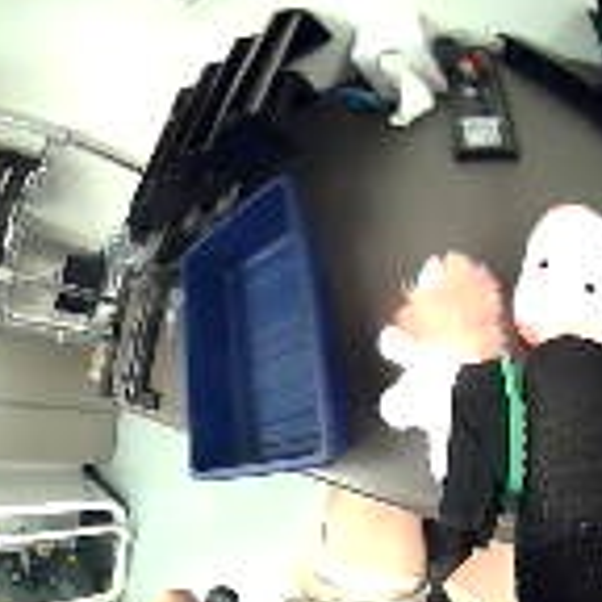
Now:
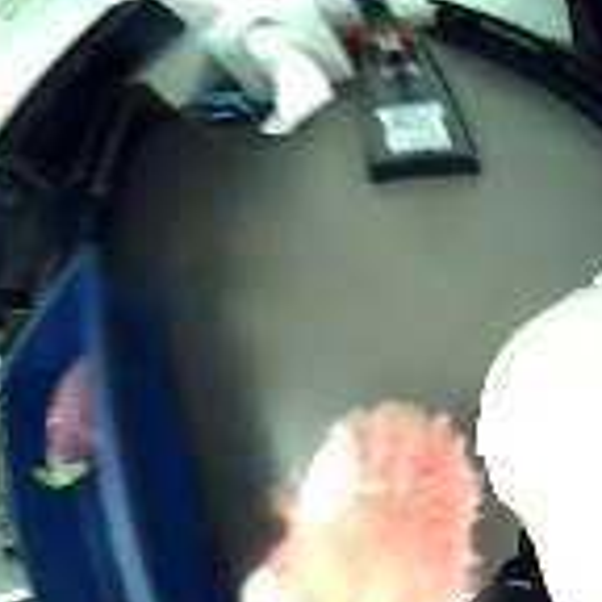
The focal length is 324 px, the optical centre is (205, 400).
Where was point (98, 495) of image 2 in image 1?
[241, 349]
